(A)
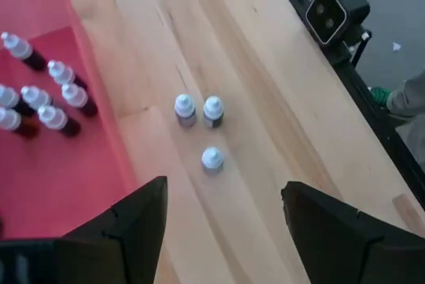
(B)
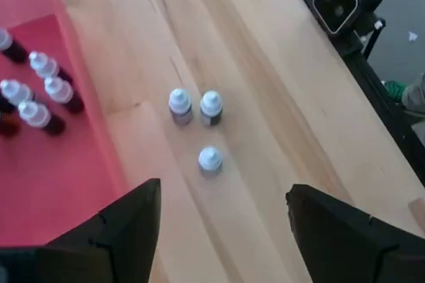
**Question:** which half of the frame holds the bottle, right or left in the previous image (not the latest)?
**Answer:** left

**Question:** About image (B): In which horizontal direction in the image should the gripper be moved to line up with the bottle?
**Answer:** left

